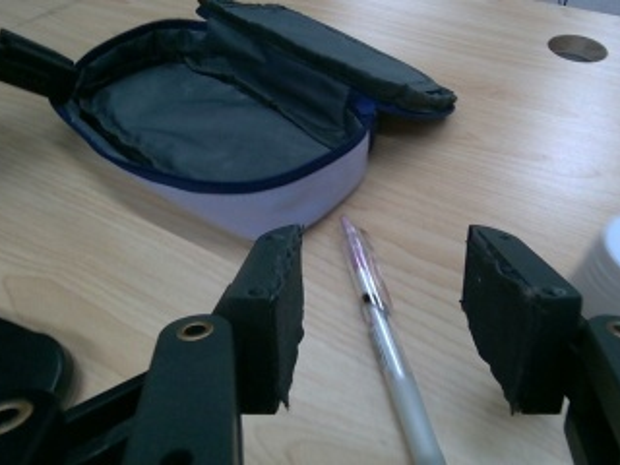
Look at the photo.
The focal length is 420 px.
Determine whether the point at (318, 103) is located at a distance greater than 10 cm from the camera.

Yep.

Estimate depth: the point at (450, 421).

0.168 m.

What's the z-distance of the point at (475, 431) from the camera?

0.165 m.

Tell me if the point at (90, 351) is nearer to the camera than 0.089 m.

Nope.

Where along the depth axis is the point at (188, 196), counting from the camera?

0.214 m.

